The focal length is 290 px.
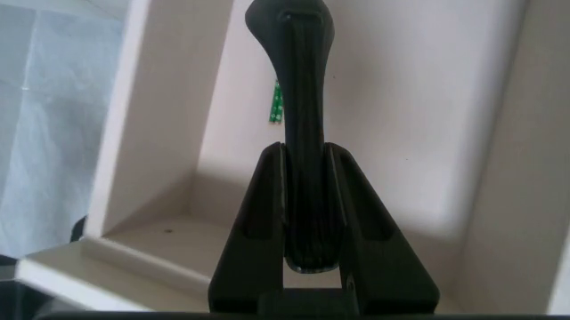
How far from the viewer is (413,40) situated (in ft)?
1.06

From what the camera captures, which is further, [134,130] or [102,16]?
[102,16]

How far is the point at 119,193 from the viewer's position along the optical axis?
26.6 centimetres

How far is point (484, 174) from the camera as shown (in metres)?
0.30

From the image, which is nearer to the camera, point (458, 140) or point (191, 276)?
point (191, 276)

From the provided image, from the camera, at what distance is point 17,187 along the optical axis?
97.0 centimetres

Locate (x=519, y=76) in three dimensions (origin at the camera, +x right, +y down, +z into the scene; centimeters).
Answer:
(23.4, -8.3, 28.4)

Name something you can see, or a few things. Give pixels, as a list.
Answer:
- spoon (298,106)

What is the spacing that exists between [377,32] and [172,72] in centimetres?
23.1

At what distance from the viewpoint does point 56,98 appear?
0.94m

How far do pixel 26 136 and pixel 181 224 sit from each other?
3.262 ft

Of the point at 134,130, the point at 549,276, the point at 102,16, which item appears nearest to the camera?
the point at 549,276

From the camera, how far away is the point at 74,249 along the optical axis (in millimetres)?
253

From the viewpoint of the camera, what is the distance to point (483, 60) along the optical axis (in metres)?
0.31

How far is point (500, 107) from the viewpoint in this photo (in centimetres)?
30.1

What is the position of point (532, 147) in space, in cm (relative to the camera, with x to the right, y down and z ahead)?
(20.8, -1.1, 24.1)

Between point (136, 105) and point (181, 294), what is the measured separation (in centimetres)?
16.9

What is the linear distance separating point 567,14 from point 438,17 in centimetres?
10.8
